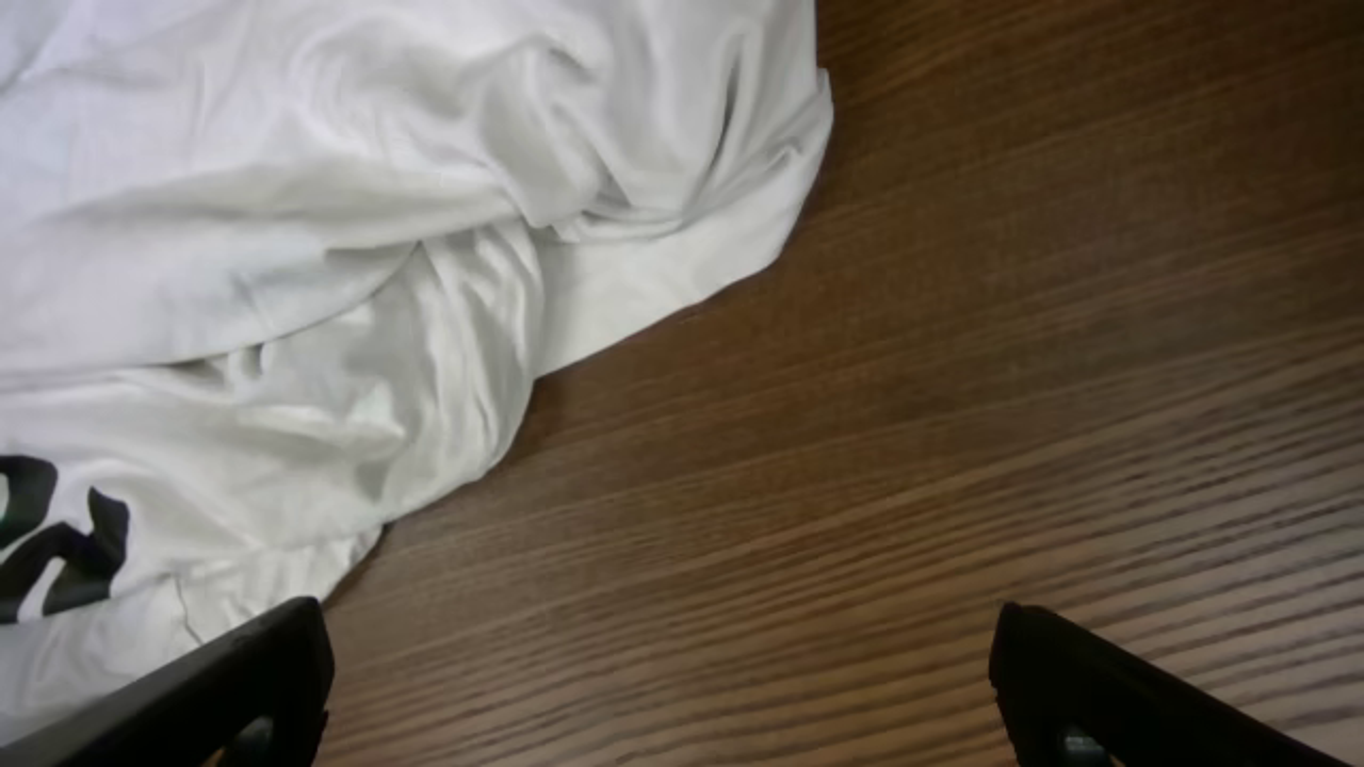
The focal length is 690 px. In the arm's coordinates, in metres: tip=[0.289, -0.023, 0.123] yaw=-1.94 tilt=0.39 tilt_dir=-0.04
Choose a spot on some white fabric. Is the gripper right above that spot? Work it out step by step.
White fabric: at (363, 203)
Going straight down, the gripper lands at: (731, 462)
Gap right in the picture ~ -0.123 m
Gap up in the picture ~ 0.085 m
Picture right, in the arm's axes = (cos(yaw), sin(yaw)) = (cos(-1.94), sin(-1.94)) = (-0.361, -0.933)
Picture up, in the arm's axes = (-sin(yaw), cos(yaw)) = (0.933, -0.361)
Move = gap right * picture right + gap up * picture up = -0.123 * (-0.361, -0.933) + 0.085 * (0.933, -0.361) = (0.124, 0.084) m
New position = tip + move = (0.289, -0.023) + (0.124, 0.084) = (0.413, 0.061) m
Distance to move = sqrt(0.124**2 + 0.084**2) = 0.150 m
Lined up (within 0.02 m)? 0.150 >= 0.02, so no
